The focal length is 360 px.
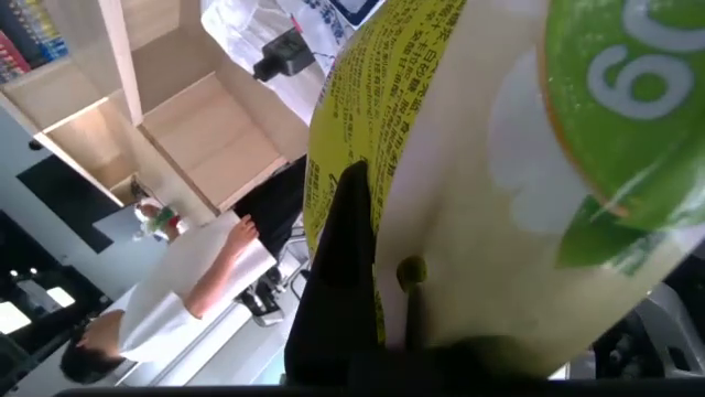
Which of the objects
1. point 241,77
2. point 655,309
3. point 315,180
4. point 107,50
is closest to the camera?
point 315,180

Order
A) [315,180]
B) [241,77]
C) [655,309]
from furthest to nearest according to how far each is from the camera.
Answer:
[241,77] > [655,309] > [315,180]

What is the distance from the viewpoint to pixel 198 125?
0.95 m

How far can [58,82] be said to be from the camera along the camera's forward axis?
81.0 centimetres

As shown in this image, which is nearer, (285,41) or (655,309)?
(655,309)

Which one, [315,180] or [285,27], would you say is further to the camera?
[285,27]

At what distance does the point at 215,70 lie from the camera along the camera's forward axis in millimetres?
959

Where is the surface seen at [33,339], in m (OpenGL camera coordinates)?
(-3.787, -1.678, -4.215)

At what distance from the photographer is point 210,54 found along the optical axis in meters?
0.92

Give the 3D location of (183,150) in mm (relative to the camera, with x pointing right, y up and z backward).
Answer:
(-438, 121, -926)

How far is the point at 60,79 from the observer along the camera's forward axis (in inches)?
31.95

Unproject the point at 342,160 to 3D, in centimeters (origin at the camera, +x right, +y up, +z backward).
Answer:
(-0.4, 1.3, -13.0)

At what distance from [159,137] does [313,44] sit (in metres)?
0.58

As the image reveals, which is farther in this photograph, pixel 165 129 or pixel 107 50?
pixel 165 129

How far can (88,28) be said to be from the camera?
552 mm

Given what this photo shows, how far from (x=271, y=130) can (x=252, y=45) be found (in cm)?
33.4

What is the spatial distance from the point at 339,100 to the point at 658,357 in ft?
1.41

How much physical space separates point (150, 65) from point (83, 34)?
29.4 centimetres

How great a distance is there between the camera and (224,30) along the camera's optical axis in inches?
23.24

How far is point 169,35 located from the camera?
91.0cm

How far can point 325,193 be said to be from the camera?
141 millimetres

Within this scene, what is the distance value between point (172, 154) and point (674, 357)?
992 millimetres

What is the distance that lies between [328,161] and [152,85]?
0.93 metres
